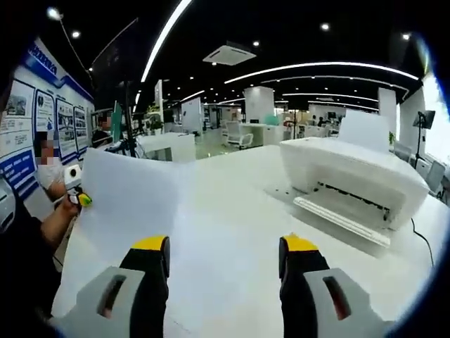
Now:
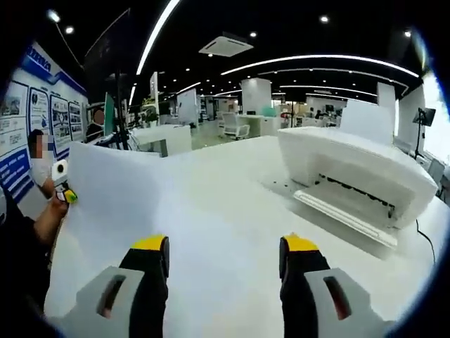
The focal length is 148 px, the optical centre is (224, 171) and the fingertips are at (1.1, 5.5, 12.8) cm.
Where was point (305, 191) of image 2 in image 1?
[304, 198]
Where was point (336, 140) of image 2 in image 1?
[335, 152]
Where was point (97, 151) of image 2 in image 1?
[110, 157]
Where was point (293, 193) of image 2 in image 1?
[293, 200]
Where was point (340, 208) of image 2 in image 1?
[337, 212]
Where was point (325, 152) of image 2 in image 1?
[324, 162]
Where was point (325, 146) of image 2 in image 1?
[324, 157]
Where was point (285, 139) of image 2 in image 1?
[286, 151]
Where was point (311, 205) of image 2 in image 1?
[310, 209]
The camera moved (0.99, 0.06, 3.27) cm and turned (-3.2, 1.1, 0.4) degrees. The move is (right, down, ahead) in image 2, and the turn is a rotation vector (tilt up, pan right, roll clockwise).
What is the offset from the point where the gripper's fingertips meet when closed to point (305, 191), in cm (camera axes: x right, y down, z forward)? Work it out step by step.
Match in image 1: (304, 198)
Lens distortion: too large to triangulate
Depth ≈ 31.2 cm
Right of the camera ≈ 19.3 cm
Down from the camera ≈ 4.8 cm
Offset = (right, down, depth) − fingertips = (19.3, 4.8, 31.2) − (1.1, 5.5, 12.8) = (18.2, -0.7, 18.4) cm
Between the fingers? no
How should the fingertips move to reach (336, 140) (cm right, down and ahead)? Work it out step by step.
Match in image 1: (335, 152)
Lens distortion: too large to triangulate
Depth ≈ 21.6 cm
Right of the camera ≈ 21.1 cm
Down from the camera ≈ -5.9 cm
Offset = (right, down, depth) − fingertips = (21.1, -5.9, 21.6) − (1.1, 5.5, 12.8) = (20.0, -11.4, 8.8) cm
Between the fingers? no
